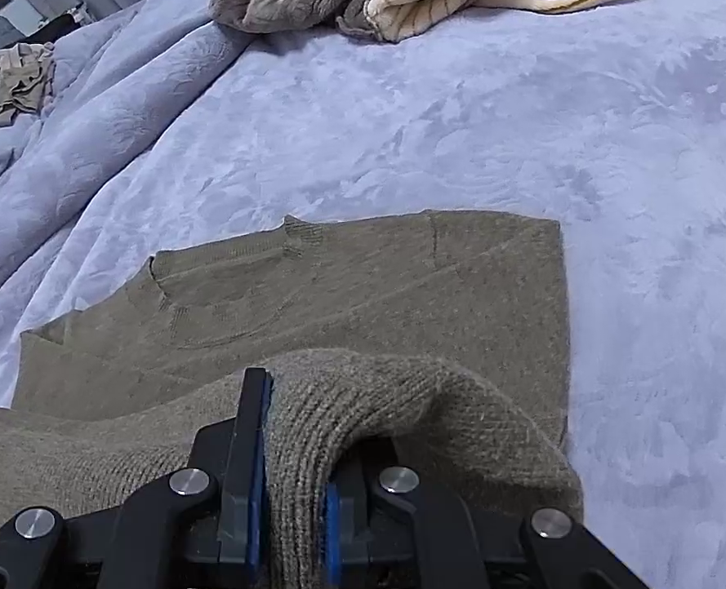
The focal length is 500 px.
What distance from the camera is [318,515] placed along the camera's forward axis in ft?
0.274

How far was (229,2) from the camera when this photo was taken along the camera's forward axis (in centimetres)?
53.2

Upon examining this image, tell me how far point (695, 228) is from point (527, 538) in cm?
25.3

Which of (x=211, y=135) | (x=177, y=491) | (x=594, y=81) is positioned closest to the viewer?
(x=177, y=491)

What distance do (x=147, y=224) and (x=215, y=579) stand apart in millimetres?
436

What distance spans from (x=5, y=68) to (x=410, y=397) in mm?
1424

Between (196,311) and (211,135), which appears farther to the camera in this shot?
(211,135)

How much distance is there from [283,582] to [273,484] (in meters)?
0.019

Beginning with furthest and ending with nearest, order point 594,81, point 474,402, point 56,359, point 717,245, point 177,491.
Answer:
point 56,359 → point 594,81 → point 717,245 → point 474,402 → point 177,491

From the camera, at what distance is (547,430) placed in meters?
0.217

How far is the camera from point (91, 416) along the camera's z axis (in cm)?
32.4

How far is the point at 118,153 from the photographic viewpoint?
534 mm

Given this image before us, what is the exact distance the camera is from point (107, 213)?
499mm

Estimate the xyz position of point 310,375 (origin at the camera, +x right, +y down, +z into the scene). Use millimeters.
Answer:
(-11, 17, 104)

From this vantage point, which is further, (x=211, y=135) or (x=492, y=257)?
(x=211, y=135)

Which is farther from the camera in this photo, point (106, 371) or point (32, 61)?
point (32, 61)

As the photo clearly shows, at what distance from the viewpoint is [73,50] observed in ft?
3.385

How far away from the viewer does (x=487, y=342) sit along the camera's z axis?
25.9 cm

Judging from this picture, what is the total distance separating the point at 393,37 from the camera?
0.457 m

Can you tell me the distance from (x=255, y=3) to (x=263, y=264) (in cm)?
37.8

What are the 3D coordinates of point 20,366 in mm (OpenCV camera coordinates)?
(-306, 72, 376)

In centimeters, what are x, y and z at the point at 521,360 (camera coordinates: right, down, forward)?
(8.0, 3.3, 24.4)

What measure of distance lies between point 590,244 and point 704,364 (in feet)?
0.319
